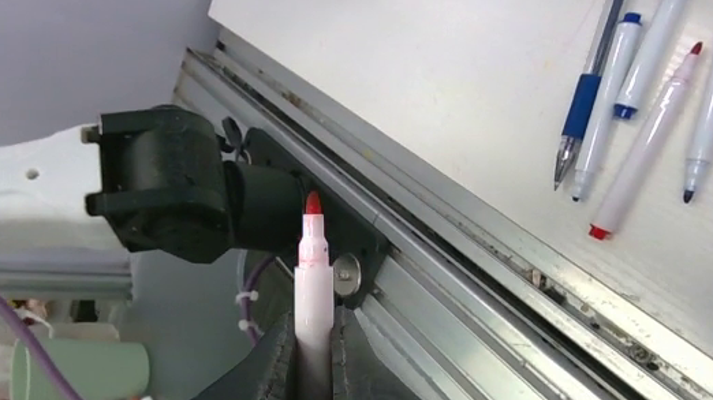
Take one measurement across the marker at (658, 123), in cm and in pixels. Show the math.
Physical span ≈ 8.7 cm
Endpoints: (598, 238), (701, 43)
Apparent span = √((701 - 598)² + (238 - 43)²) = 221 px
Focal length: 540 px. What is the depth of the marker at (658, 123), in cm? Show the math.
Distance from the camera = focal length × physical span / apparent span = 540 × 8.7 / 221 = 21.3 cm
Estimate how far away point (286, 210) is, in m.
0.377
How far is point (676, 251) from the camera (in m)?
0.221
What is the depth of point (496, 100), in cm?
29.3
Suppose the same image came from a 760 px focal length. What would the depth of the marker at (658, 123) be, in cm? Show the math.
Distance from the camera = focal length × physical span / apparent span = 760 × 8.7 / 221 = 29.9 cm
